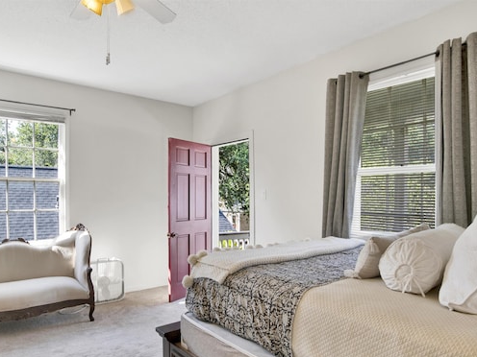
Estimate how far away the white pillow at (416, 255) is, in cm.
135.0
